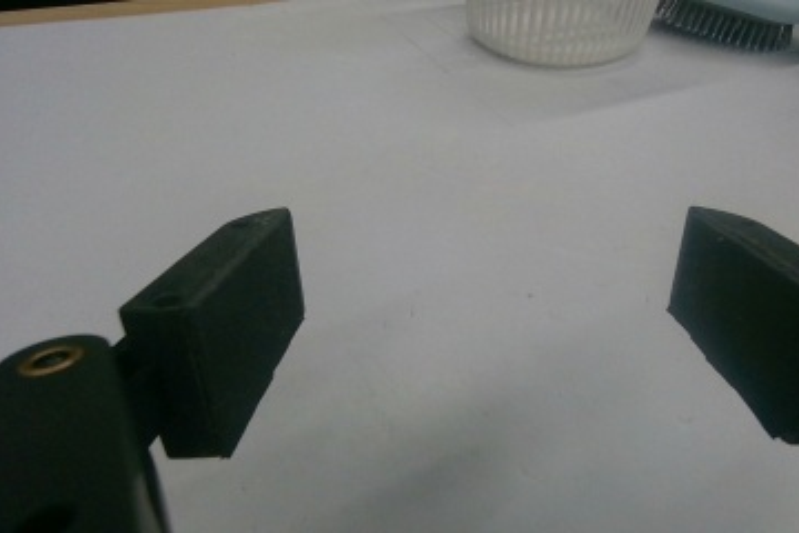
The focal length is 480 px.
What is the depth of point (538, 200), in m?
0.211
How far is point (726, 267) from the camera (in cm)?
8.8
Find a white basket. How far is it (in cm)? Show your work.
Pixel: (547, 32)
Edges: (471, 33), (644, 33)
Size in pixels = 644 - 471 = 173 px
Real size: about 11.3 cm
Depth = focal length * real size / size in pixels = 480 * 11.3 / 173 = 31.4 cm
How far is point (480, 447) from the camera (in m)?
0.132
